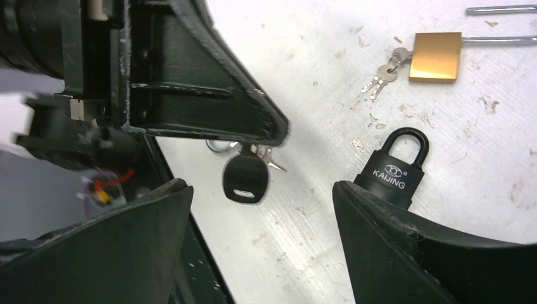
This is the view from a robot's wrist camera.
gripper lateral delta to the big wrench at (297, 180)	big wrench not visible
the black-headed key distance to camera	0.155 m
